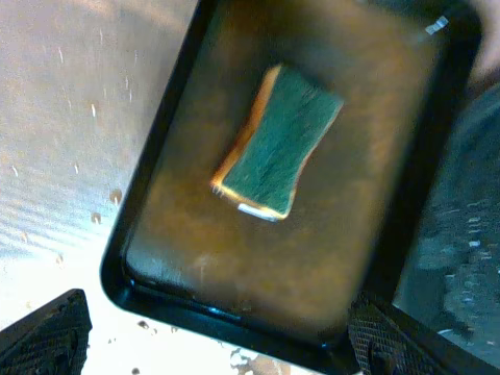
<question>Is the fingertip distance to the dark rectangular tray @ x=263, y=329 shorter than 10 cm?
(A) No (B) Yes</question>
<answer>A</answer>
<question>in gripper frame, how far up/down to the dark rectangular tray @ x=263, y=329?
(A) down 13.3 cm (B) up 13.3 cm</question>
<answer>A</answer>
